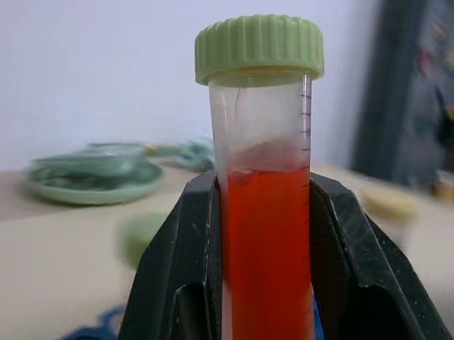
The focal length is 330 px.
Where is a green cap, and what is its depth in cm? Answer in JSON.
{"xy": [240, 43], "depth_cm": 7.4}
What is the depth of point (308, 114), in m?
0.081
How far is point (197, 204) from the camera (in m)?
0.076
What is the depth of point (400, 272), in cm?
6.0
